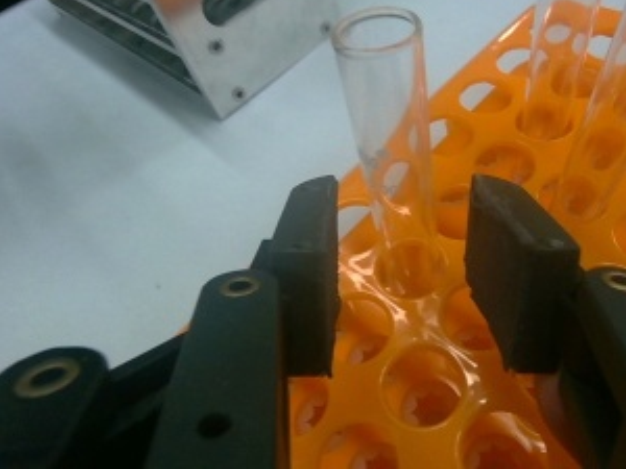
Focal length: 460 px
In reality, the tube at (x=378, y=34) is 0.015 m wide.
